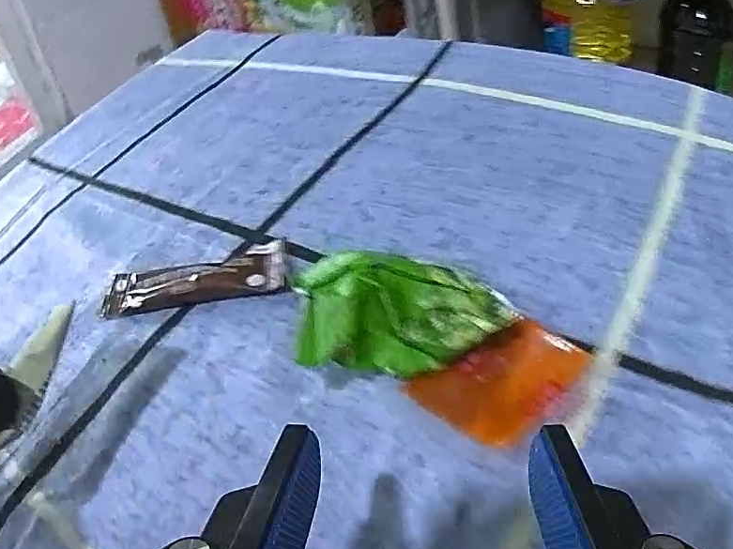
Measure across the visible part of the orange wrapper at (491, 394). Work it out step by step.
Actual span ≈ 5.3 cm
Opposite edges: (446, 422), (577, 345)
Span in the image = √((577 − 446)² + (422 − 345)²) = 152 px
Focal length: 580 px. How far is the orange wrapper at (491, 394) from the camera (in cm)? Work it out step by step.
Distance from the camera = focal length × actual span ÷ span in the image = 580 × 5.3 ÷ 152 = 20.2 cm
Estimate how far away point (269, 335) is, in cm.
22.1
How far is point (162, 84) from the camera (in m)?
0.418
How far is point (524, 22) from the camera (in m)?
1.035
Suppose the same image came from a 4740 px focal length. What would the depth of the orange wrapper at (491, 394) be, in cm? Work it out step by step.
Distance from the camera = focal length × actual span ÷ span in the image = 4740 × 5.3 ÷ 152 = 165.3 cm
